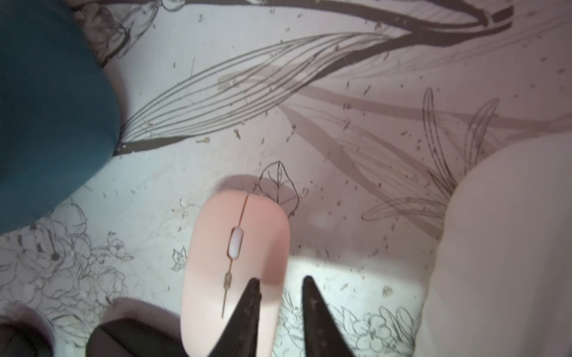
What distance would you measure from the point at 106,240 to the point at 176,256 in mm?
57

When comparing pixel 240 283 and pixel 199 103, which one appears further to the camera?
pixel 199 103

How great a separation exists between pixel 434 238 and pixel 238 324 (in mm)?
109

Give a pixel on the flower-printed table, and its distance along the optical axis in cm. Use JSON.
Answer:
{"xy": [309, 93], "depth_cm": 11.5}

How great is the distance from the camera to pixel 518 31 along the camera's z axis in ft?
0.32

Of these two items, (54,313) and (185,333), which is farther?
(54,313)

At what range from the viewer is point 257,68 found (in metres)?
0.12

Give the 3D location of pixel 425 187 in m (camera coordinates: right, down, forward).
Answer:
(0.079, 0.006, 0.109)

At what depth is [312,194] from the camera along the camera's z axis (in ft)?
0.39

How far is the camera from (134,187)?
0.14 m

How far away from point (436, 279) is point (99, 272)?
226 mm

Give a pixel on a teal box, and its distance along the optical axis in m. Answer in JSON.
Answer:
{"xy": [46, 108], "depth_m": 0.096}

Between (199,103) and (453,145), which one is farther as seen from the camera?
(199,103)

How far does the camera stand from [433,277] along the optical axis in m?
0.11

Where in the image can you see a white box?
(501, 247)

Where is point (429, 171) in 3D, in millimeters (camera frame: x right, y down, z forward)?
(80, -2, 108)

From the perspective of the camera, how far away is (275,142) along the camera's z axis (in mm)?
121

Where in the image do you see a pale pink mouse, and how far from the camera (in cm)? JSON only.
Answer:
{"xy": [235, 265], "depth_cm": 10.5}

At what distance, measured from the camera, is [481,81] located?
10.1 centimetres

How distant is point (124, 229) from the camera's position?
0.473ft

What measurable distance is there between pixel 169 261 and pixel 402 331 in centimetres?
15.4
